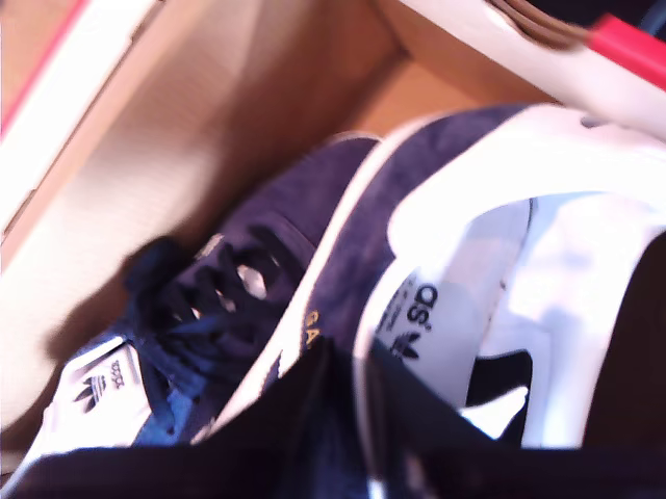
Prompt: Work out how far the surface at x=193, y=373 is from the camera's viewpoint. Answer in a sentence.
Response: The surface at x=193, y=373 has a depth from the camera of 179 millimetres.

Prompt: Work out how far the surface at x=239, y=322 is from the camera's viewpoint. Answer in a sentence.
Response: The surface at x=239, y=322 has a depth from the camera of 185 millimetres.

Prompt: Work out how far the surface at x=381, y=466 is from the camera's viewpoint. Answer in a sentence.
Response: The surface at x=381, y=466 has a depth from the camera of 104 millimetres.

Prompt: Work out how far the surface at x=199, y=318 is from the camera's viewpoint. Answer in a sentence.
Response: The surface at x=199, y=318 has a depth from the camera of 187 millimetres.

Prompt: Work out how far the surface at x=500, y=60 is from the camera's viewpoint. Answer in a sentence.
Response: The surface at x=500, y=60 has a depth from the camera of 153 millimetres.

Prompt: Work out how far the surface at x=372, y=367 is from the camera's viewpoint. Answer in a sentence.
Response: The surface at x=372, y=367 has a depth from the camera of 110 millimetres.

